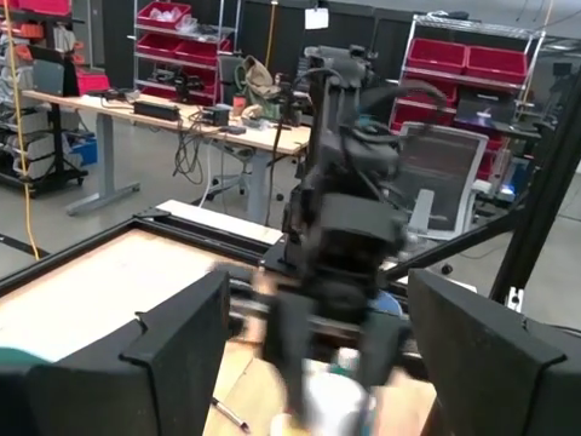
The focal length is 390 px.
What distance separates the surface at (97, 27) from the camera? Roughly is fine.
472 cm.
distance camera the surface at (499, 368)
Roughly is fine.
7 cm.
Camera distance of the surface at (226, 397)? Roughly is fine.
48 cm.
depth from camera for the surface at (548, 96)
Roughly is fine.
383 cm.
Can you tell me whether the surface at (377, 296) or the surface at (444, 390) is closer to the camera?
The surface at (444, 390).
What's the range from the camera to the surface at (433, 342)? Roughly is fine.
9 cm.
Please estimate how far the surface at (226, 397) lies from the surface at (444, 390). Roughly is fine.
45 cm.
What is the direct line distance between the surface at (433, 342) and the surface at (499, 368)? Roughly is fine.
2 cm.
